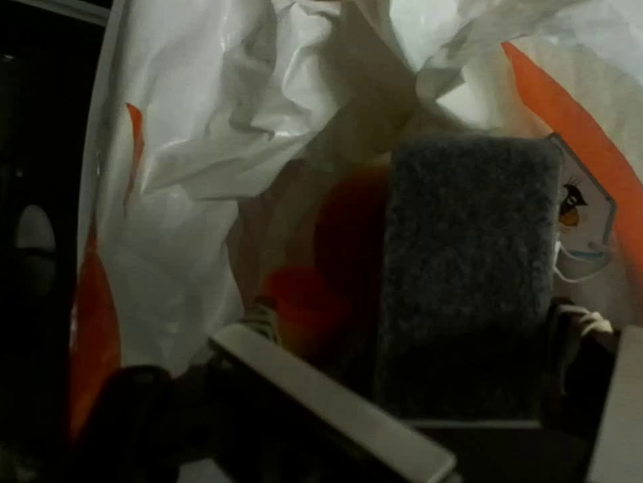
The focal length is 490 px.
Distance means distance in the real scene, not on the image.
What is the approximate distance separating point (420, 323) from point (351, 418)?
77 millimetres

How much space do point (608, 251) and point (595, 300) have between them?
2.1 cm

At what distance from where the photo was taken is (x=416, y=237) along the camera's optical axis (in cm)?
15.6

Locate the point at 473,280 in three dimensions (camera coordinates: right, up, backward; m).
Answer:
(0.048, -0.012, -0.155)

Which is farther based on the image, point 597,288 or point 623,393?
point 597,288

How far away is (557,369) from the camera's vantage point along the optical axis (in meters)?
0.152

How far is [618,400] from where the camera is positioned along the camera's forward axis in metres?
0.095

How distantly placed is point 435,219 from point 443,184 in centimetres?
1.1

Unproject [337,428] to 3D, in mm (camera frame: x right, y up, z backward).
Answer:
(3, -31, -82)

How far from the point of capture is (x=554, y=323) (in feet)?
0.502

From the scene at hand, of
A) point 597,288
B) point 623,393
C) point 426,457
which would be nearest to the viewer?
point 426,457

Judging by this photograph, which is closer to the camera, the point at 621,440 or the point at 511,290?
the point at 621,440

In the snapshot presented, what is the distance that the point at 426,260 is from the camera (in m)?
0.156

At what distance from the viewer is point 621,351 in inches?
4.89

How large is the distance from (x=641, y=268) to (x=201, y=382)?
0.172 meters

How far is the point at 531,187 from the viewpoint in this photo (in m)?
0.152

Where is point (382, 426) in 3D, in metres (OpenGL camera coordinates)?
(0.010, -0.031, -0.083)

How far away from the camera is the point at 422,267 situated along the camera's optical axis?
0.512ft

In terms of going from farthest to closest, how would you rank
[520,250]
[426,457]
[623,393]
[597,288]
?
[597,288] → [520,250] → [623,393] → [426,457]

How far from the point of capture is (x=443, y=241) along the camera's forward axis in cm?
15.5

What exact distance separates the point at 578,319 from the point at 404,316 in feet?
0.164

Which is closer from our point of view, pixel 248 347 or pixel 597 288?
pixel 248 347

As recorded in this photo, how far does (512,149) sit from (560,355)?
0.212 feet
